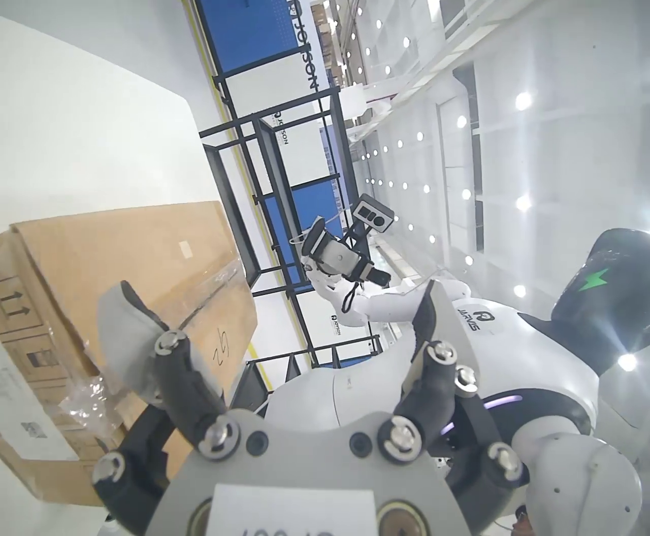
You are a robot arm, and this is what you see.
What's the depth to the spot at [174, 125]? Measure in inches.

Around 24.0in.

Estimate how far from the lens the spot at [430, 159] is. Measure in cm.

572.2cm from the camera.

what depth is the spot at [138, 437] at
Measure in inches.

3.0in.

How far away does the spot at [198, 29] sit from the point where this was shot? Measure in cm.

Close to 235.1cm.

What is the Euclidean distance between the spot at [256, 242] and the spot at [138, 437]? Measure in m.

Just about 3.189m.

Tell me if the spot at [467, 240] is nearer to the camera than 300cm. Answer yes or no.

No

